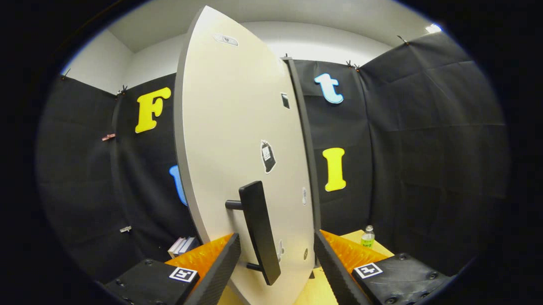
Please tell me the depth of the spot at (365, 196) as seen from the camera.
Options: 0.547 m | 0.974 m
0.974 m

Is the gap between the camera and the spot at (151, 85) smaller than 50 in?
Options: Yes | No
Yes

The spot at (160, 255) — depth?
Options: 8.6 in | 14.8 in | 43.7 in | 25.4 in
25.4 in

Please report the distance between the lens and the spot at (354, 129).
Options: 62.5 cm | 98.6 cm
98.6 cm

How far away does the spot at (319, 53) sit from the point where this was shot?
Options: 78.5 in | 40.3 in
40.3 in

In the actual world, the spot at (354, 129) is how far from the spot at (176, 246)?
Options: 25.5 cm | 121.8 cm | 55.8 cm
121.8 cm

